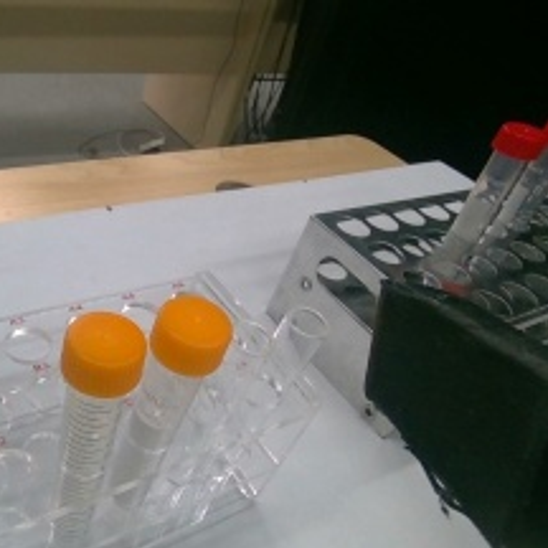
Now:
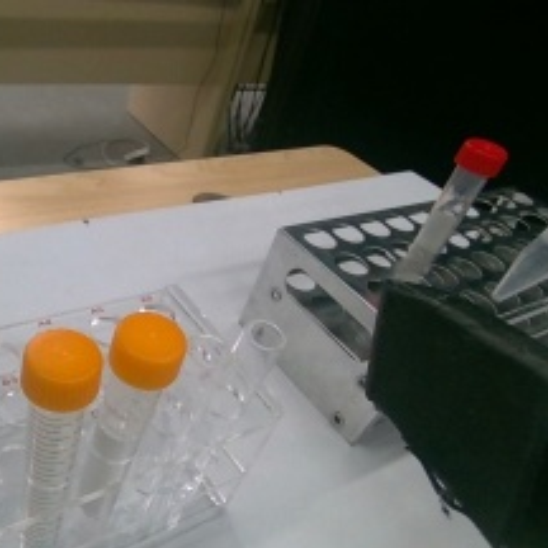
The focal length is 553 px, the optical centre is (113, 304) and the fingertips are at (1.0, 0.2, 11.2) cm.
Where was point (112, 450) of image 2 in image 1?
[149, 439]
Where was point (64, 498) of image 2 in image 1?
[97, 488]
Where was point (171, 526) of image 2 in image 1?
[199, 518]
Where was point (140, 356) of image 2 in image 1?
[185, 341]
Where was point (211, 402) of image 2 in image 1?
[248, 391]
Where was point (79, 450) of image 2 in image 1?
[116, 438]
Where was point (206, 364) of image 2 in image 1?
[245, 352]
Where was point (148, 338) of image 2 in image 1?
[193, 323]
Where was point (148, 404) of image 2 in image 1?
[187, 392]
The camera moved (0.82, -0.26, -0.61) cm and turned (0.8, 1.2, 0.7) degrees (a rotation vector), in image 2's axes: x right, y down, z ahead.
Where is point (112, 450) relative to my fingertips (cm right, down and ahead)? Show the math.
Match in image 1: (149, 439)
Lens distortion: small
With the camera's turn undone = (149, 439) rotated by (-0.8, -1.2, -0.7) degrees = (139, 447)
Parallax in x = 139 − 112 = 27 px
Pixels from centre = 139 − 113 = 26 px
Depth = (focal length × move right − pixels from centre × move ahead) ÷ parallax = (553 × 0.82 − 26 × (-0.61)) ÷ 27 = (453.46 − (-15.86)) ÷ 27 = 469.32 ÷ 27 = 17.4 cm
Right of the camera = (x − centre x) × depth ÷ focal length = (112 − 113) × 17.4 ÷ 553 = 0.0 cm
Down from the camera = (y − centre y) × depth ÷ focal length = (450 − 304) × 17.4 ÷ 553 = 4.6 cm
From the fingertips = (right, down, depth) − fingertips = (0.0, 4.6, 17.4) − (1.0, 0.2, 11.2) = (-1.0, 4.4, 6.2) cm
Between the fingers? no
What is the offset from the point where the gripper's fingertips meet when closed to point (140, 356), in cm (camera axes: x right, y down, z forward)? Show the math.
Match in image 1: (185, 341)
Lens distortion: small
With the camera's turn undone = (185, 341) rotated by (-0.8, -1.2, -0.7) degrees = (174, 348)
Parallax in x = 174 − 140 = 34 px
Pixels from centre = 174 − 113 = 61 px
Depth = (focal length × move right − pixels from centre × move ahead) ÷ parallax = (553 × 0.82 − 61 × (-0.61)) ÷ 34 = (453.46 − (-37.21)) ÷ 34 = 490.67 ÷ 34 = 14.4 cm
Right of the camera = (x − centre x) × depth ÷ focal length = (140 − 113) × 14.4 ÷ 553 = 0.7 cm
Down from the camera = (y − centre y) × depth ÷ focal length = (356 − 304) × 14.4 ÷ 553 = 1.4 cm
From the fingertips = (right, down, depth) − fingertips = (0.7, 1.4, 14.4) − (1.0, 0.2, 11.2) = (-0.3, 1.2, 3.2) cm
Between the fingers? no
